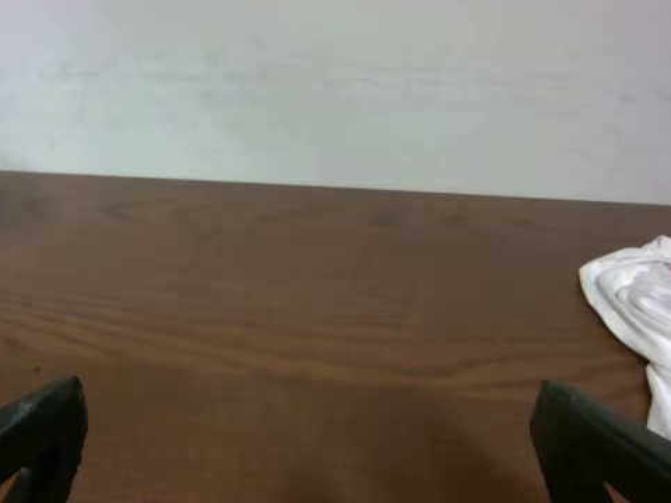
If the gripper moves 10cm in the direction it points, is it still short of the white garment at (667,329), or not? yep
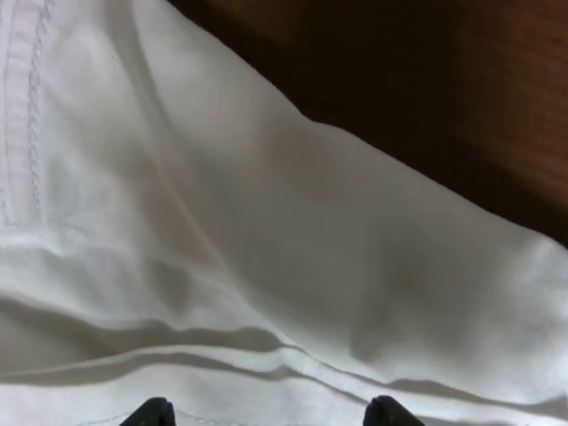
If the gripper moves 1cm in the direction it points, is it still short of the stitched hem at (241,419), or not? yep
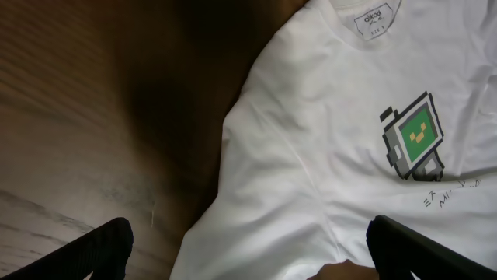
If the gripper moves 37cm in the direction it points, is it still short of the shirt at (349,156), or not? nope
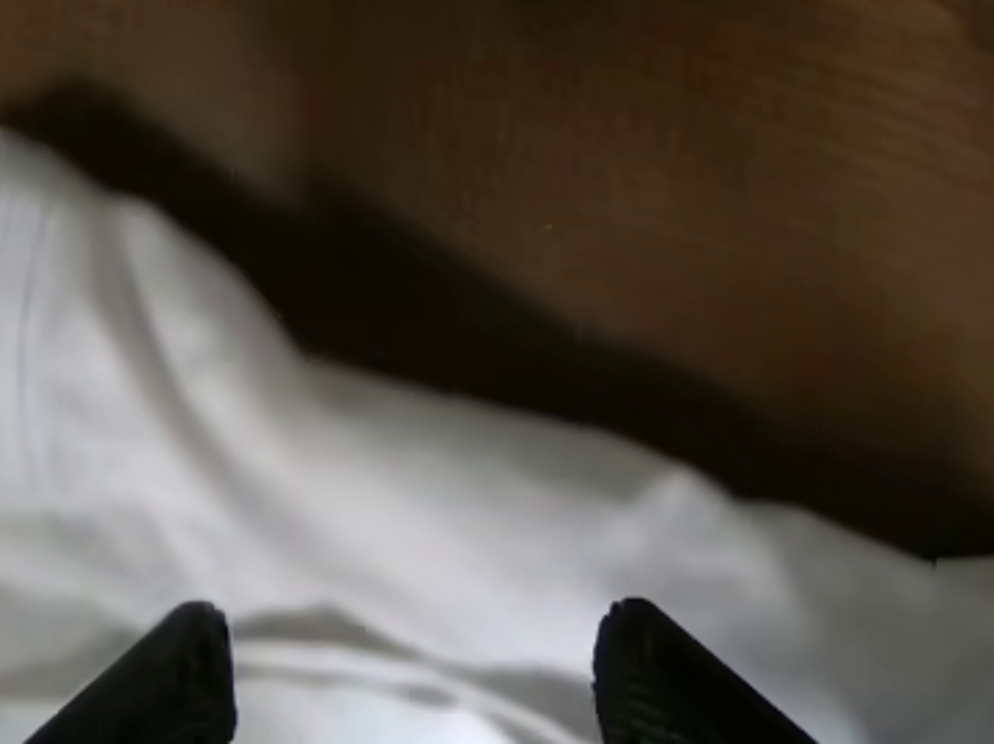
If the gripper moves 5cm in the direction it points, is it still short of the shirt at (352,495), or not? yep
